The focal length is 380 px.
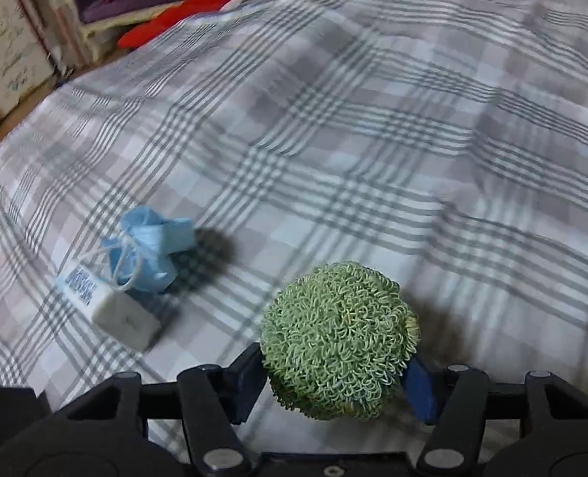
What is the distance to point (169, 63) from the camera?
1.460 feet

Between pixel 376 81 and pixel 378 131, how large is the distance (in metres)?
0.083

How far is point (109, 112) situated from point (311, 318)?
37.6 cm

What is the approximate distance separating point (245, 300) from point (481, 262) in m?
0.144

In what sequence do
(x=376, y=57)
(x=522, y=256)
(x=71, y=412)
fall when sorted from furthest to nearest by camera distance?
(x=376, y=57) > (x=522, y=256) > (x=71, y=412)

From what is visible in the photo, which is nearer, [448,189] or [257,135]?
[448,189]

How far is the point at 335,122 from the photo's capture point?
0.312 m

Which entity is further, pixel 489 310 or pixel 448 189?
pixel 448 189

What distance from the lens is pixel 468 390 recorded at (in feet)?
0.247

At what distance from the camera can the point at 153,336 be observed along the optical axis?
9.05 inches

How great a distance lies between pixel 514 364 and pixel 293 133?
0.803 ft

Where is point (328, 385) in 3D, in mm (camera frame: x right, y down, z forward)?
(10, 44, 107)

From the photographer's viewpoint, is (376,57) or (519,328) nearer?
(519,328)

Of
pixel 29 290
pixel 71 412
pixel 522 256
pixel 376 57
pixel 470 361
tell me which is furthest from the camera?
pixel 376 57

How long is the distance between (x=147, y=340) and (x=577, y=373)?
25.5cm

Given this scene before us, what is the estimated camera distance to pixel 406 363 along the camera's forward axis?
10.8cm

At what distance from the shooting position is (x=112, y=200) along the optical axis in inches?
11.76

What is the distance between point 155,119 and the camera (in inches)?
12.94

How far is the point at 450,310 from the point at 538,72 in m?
0.275

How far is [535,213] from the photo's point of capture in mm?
208

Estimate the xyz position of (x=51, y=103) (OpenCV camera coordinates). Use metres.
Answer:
(-0.373, -0.208, 0.459)

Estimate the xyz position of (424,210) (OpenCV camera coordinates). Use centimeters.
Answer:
(8.3, -1.9, 22.9)

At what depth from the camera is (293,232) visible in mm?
252
